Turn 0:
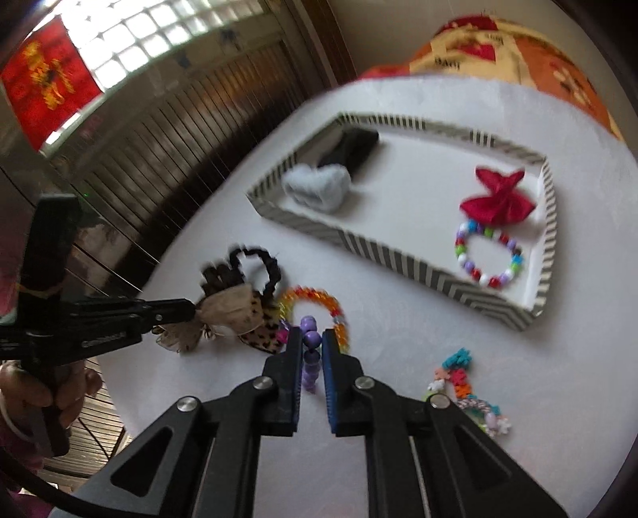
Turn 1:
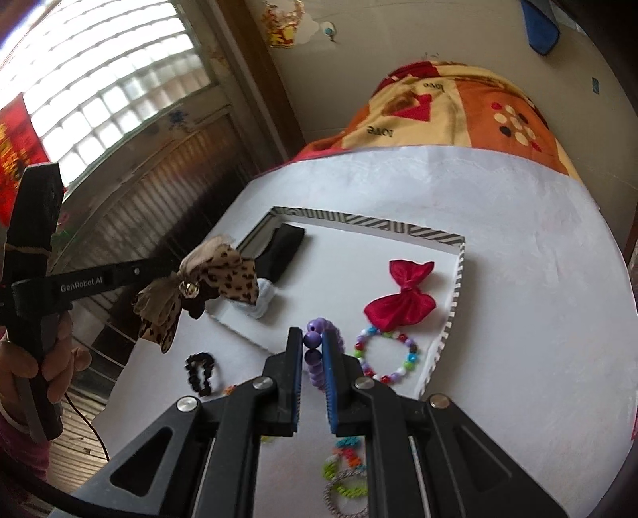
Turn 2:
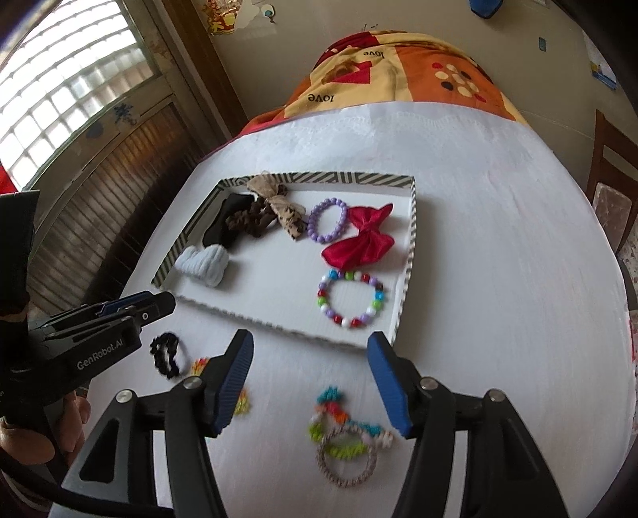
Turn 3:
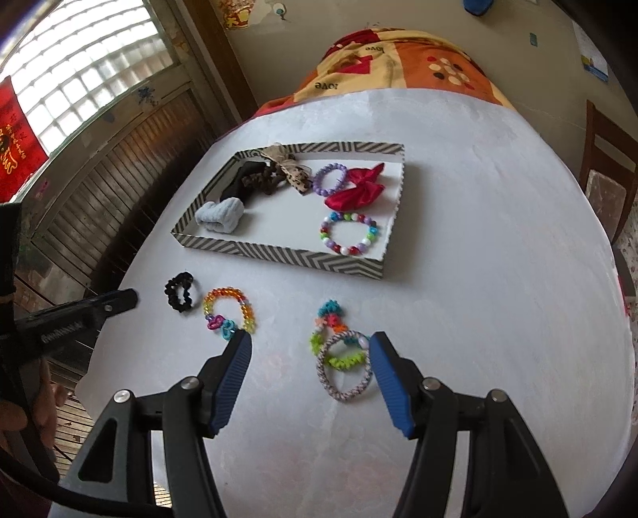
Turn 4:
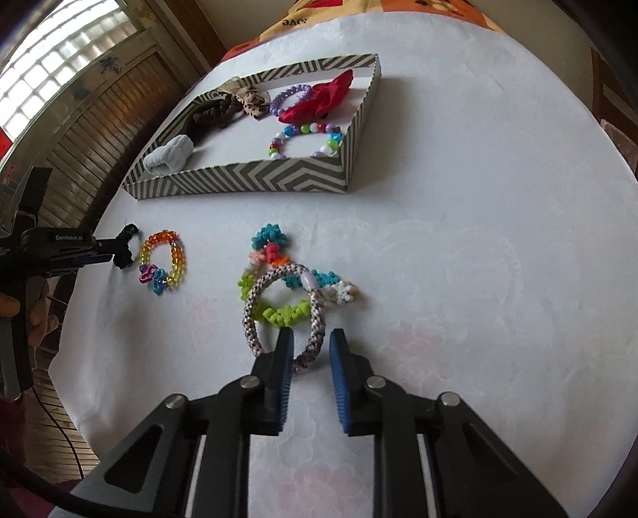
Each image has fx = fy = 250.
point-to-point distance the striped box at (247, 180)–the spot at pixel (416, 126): 159mm
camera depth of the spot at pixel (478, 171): 142mm
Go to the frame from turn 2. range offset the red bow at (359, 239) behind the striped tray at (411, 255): 45mm
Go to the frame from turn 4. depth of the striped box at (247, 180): 183mm
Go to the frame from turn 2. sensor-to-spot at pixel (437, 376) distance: 187mm
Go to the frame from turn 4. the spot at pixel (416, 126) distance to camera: 179mm
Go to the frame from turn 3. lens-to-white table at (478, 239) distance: 243mm
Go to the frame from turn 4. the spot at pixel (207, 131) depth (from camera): 300mm
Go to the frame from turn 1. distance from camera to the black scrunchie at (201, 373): 302mm
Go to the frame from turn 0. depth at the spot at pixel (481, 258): 181mm
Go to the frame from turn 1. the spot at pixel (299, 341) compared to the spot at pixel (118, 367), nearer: The spot at pixel (299, 341)
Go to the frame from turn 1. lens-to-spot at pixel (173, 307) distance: 192mm
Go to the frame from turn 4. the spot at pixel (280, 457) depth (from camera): 110mm
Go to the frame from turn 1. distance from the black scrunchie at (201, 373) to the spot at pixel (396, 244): 337mm
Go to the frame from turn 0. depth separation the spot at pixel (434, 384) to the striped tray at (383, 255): 51mm
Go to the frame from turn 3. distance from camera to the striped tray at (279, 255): 279mm
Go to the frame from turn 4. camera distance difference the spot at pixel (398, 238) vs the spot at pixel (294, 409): 22mm
